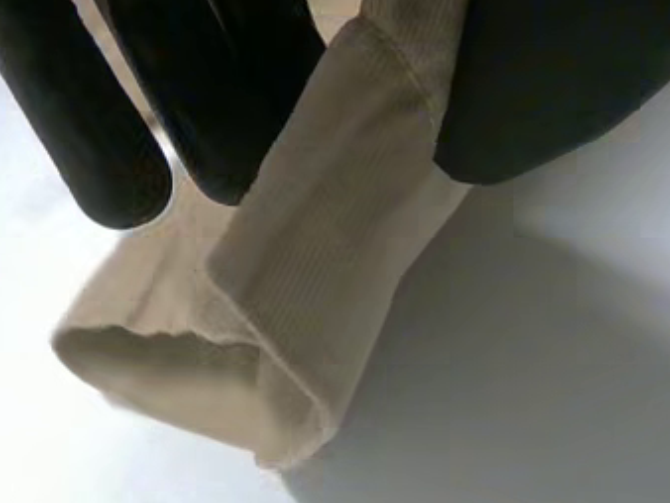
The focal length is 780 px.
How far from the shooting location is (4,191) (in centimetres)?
48.7

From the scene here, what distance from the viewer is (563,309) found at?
0.748ft

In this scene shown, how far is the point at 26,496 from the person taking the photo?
0.310 m

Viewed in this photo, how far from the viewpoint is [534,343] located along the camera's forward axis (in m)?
0.227

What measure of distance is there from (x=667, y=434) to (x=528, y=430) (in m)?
0.035

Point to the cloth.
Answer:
(334, 226)

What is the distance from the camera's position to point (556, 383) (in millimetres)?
218

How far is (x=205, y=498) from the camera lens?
0.262 meters

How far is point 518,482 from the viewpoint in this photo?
0.209 m

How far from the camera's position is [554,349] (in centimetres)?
22.3

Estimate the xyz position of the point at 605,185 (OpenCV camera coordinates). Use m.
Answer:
(0.084, -0.021, 0.243)

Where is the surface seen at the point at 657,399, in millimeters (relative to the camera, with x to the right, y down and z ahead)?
(83, 38, 202)

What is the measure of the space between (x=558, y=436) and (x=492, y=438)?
18 mm
